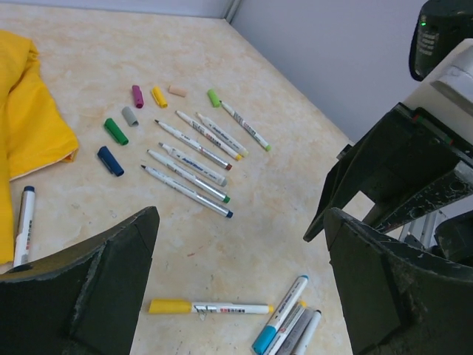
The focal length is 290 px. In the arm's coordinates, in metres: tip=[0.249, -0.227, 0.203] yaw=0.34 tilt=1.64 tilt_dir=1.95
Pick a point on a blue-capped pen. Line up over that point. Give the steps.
Blue-capped pen: at (24, 225)
Where the gripper would land: (158, 325)
Offset right in the image ≈ -0.141 m
Offset up in the image ≈ 0.058 m
Image right, in the arm's axes = (cos(yaw), sin(yaw)) = (cos(0.34), sin(0.34)) = (0.943, 0.333)
Image up, in the arm's axes = (-sin(yaw), cos(yaw)) = (-0.333, 0.943)
Move = offset right · image right + offset up · image up = -0.141 · (0.943, 0.333) + 0.058 · (-0.333, 0.943) = (-0.152, 0.008) m
New position = tip + move = (0.249, -0.227) + (-0.152, 0.008) = (0.097, -0.219) m
Distance to move = √((-0.152)² + 0.008²) = 0.152 m
Lined up to begin with (within 0.02 m)? 0.152 ≥ 0.02, so no
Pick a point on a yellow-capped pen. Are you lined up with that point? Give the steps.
Yellow-capped pen: at (207, 307)
Where the gripper would land: (158, 325)
Offset right in the image ≈ 0.045 m
Offset up in the image ≈ 0.021 m
Image right, in the arm's axes = (cos(yaw), sin(yaw)) = (cos(0.34), sin(0.34)) = (0.943, 0.333)
Image up, in the arm's axes = (-sin(yaw), cos(yaw)) = (-0.333, 0.943)
Move = offset right · image right + offset up · image up = 0.045 · (0.943, 0.333) + 0.021 · (-0.333, 0.943) = (0.035, 0.035) m
New position = tip + move = (0.249, -0.227) + (0.035, 0.035) = (0.284, -0.192) m
Distance to move = √(0.035² + 0.035²) = 0.049 m
Lined up (within 0.02 m)? 0.049 ≥ 0.02, so no
